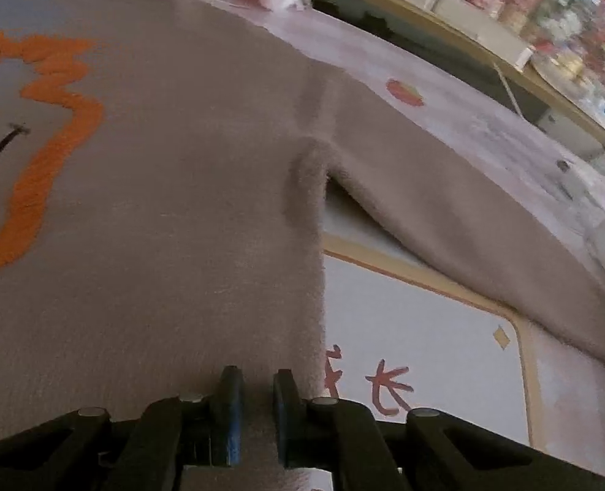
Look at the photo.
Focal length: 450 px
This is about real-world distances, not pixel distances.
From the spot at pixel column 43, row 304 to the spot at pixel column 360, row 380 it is 13 cm.
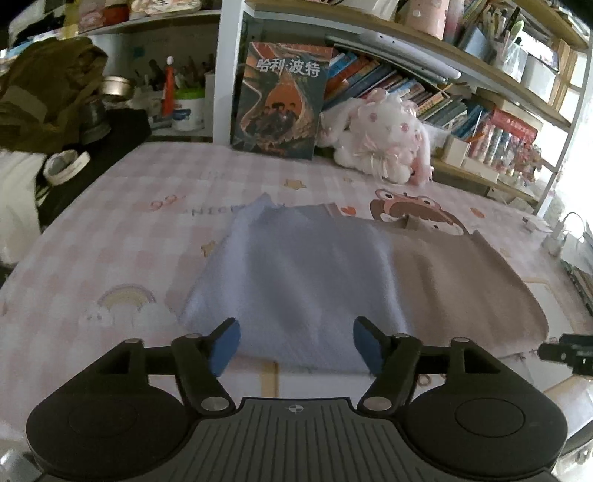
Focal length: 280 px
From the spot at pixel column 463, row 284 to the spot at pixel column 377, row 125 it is 32 cm.
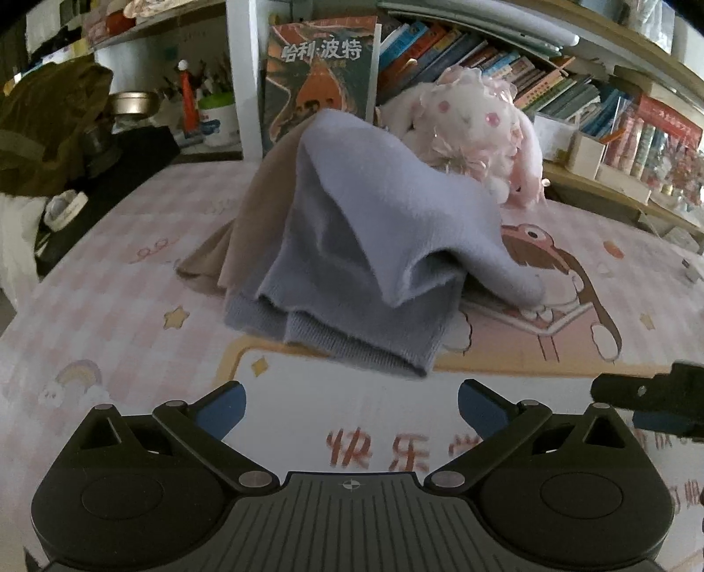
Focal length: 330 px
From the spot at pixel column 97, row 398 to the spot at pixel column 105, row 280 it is 16 cm.
